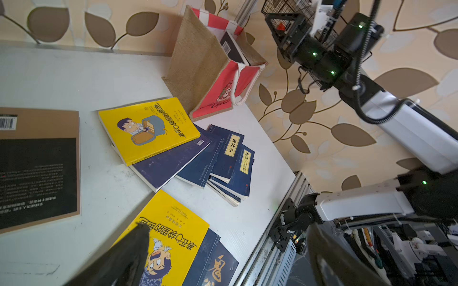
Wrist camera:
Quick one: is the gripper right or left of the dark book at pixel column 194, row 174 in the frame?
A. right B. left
A.
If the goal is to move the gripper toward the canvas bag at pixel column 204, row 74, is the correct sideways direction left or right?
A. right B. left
B.
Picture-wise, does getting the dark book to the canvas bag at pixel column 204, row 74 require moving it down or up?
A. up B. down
A.
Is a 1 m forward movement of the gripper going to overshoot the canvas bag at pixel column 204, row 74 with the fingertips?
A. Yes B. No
A.
